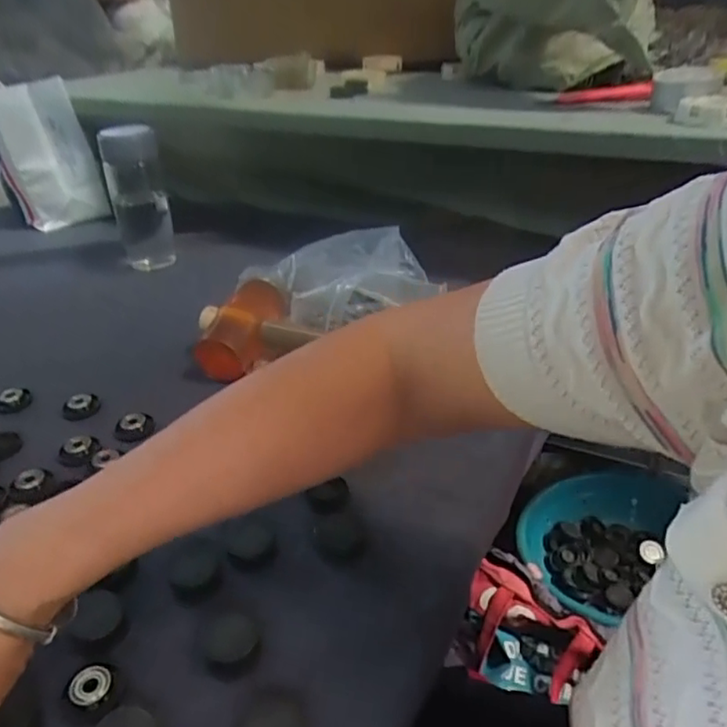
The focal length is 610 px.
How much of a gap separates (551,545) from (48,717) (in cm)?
74.2

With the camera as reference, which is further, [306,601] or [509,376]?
[306,601]

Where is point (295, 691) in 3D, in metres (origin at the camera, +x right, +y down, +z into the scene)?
(-0.037, 0.178, 0.329)

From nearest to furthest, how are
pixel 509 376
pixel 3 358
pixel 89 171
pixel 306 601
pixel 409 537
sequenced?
1. pixel 509 376
2. pixel 306 601
3. pixel 409 537
4. pixel 3 358
5. pixel 89 171

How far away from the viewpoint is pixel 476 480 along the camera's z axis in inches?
18.38

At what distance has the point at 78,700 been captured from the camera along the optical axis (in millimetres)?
325

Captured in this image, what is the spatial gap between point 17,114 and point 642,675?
3.284 feet

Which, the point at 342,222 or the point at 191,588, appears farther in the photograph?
the point at 342,222

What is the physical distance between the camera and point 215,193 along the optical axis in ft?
3.515

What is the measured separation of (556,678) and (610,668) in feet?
1.624

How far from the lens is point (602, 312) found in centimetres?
23.6

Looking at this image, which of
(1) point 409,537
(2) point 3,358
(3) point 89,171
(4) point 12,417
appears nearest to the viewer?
(1) point 409,537

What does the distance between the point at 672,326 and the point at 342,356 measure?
0.496 ft

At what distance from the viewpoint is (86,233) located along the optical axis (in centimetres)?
90.6

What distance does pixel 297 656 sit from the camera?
1.135ft

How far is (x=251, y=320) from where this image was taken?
1.969ft

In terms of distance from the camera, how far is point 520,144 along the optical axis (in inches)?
26.61

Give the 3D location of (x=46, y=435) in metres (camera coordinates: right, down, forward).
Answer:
(-0.275, 0.062, 0.520)

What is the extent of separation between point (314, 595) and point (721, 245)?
0.296 metres

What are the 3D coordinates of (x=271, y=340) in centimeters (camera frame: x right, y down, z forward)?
(-9.0, -2.3, 59.3)

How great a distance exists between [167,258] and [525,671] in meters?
0.694

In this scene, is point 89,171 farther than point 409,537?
Yes

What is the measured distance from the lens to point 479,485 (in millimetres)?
466
